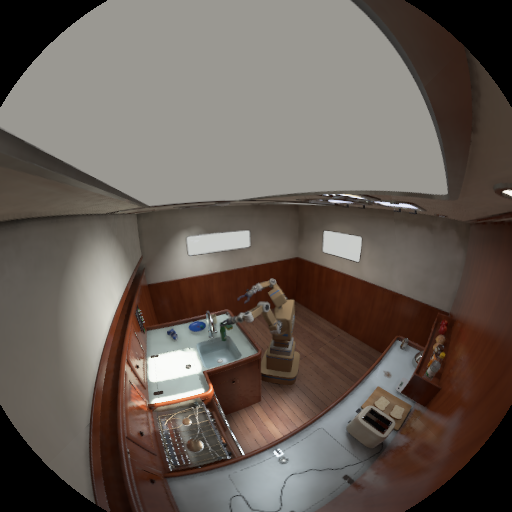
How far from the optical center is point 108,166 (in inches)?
5.61

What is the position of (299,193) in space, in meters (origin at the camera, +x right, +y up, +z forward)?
(0.190, 0.273, 0.731)

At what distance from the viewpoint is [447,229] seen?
1.187 m

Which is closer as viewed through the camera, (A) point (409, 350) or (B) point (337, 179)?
(B) point (337, 179)

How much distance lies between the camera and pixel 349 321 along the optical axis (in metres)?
2.718

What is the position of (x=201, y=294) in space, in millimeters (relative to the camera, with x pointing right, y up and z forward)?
(-941, -665, 2935)

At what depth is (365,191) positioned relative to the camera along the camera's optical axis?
0.460 m

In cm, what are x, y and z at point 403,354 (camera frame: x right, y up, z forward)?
(141.1, -94.2, 110.2)

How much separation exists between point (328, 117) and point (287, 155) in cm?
11.1

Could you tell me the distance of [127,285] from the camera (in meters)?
1.270

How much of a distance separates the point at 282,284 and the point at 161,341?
274.5 cm

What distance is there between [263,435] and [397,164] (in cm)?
225.2

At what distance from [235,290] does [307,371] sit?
188.7 centimetres

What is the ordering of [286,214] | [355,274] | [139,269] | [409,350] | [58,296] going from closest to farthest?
[58,296], [409,350], [139,269], [355,274], [286,214]

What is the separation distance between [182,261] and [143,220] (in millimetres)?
896

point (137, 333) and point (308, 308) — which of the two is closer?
point (137, 333)

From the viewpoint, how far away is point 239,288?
10.745ft

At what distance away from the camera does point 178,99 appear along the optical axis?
2.65 inches

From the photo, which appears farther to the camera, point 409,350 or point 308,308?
point 308,308

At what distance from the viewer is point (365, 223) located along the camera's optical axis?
227.8cm

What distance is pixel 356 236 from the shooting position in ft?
8.064

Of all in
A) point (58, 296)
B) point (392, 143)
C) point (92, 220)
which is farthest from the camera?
point (92, 220)

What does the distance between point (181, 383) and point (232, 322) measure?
693 millimetres
